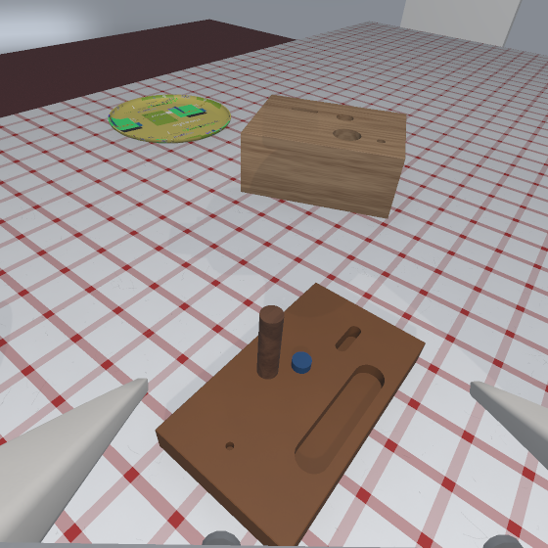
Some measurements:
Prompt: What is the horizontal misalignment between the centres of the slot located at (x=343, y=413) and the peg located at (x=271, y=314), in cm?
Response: 5 centimetres

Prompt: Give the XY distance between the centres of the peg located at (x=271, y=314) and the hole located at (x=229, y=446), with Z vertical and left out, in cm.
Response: 5 centimetres

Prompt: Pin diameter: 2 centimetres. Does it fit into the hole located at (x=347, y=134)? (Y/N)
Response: Y

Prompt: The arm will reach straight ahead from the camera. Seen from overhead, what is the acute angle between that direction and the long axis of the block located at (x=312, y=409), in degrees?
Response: 36 degrees

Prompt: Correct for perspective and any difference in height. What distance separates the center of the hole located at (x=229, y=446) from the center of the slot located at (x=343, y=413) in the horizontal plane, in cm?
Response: 7 centimetres

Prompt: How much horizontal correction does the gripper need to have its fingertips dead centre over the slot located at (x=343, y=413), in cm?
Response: 6 centimetres

